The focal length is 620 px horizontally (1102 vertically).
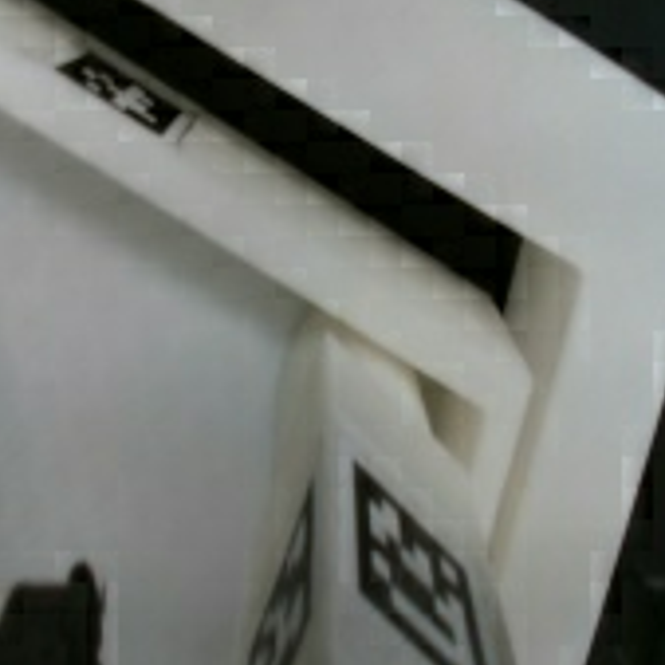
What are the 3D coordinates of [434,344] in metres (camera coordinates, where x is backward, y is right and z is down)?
(-0.113, 0.018, 0.001)

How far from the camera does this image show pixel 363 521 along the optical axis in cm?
8.3

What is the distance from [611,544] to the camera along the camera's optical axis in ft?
0.399

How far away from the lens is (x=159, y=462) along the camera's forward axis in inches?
5.67

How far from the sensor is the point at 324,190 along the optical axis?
0.445 feet

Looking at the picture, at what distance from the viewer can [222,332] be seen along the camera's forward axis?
0.139 meters

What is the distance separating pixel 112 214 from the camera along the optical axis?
133mm

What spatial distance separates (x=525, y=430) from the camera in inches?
4.77

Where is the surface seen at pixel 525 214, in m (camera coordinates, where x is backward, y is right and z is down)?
(-0.110, 0.034, -0.012)

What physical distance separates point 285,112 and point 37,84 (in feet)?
0.164

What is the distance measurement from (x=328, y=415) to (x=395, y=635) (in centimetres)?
2.8

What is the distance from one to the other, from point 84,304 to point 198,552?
4.2 cm

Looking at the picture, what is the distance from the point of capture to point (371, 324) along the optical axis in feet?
0.366

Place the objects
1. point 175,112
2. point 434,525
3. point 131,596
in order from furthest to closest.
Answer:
point 131,596, point 175,112, point 434,525

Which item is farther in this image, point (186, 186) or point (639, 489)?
point (639, 489)

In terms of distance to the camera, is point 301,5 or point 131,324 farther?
point 131,324

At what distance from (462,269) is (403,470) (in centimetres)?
5.0
